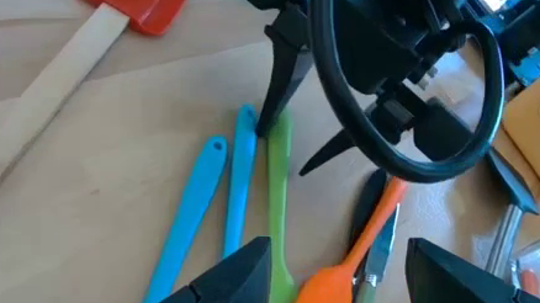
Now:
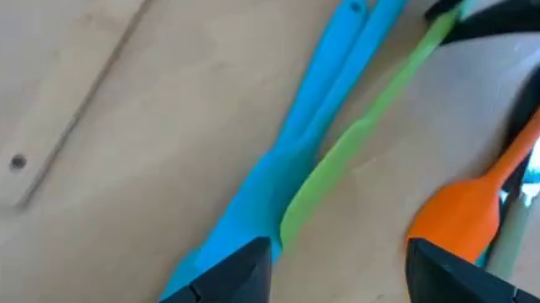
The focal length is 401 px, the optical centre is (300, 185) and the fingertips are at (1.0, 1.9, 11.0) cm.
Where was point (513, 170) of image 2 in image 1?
[360, 259]
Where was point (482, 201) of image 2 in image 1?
[341, 286]
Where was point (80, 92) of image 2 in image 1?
out of view
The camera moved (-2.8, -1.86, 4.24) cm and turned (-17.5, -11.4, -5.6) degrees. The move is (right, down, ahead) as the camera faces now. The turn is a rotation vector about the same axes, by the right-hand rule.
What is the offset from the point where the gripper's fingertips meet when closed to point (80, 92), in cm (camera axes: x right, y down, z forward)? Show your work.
Same point in image 1: out of view, so can't triangulate
Depth ≈ 15.6 cm
Right of the camera = (x − centre x) × depth / focal length = (80 − 300) × 15.6 / 401 = -8.6 cm
Down from the camera = (y − centre y) × depth / focal length = (92 − 185) × 15.6 / 401 = -3.6 cm
Offset = (right, down, depth) − fingertips = (-8.6, -3.6, 15.6) − (1.0, 1.9, 11.0) = (-9.6, -5.5, 4.6) cm
If I closed now, would that point be between the fingertips? no
